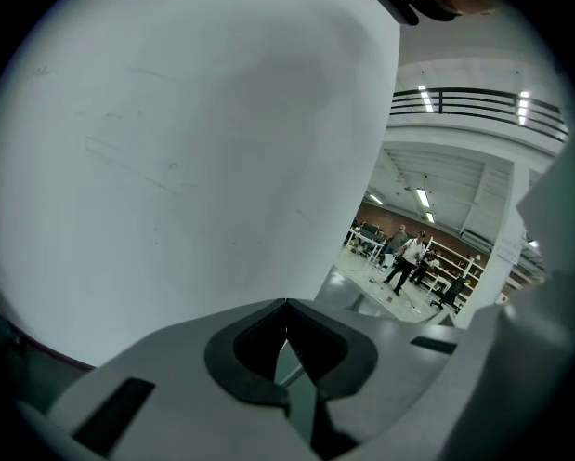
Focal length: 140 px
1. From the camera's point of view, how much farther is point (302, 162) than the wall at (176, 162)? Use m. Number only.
0.074
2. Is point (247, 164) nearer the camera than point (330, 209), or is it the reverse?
point (247, 164)
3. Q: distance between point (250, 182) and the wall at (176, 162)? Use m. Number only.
0.096
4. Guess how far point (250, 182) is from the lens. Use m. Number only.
0.181
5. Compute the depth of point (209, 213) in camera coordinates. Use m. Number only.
0.171
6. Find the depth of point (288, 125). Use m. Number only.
0.171
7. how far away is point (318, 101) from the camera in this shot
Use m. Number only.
0.172
